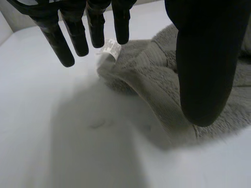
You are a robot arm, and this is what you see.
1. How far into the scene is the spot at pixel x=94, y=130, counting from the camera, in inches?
approx. 6.5 inches
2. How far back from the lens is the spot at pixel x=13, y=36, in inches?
approx. 20.7 inches
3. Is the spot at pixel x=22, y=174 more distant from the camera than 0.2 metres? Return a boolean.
false
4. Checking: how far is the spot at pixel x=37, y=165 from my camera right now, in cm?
approx. 14.5 centimetres
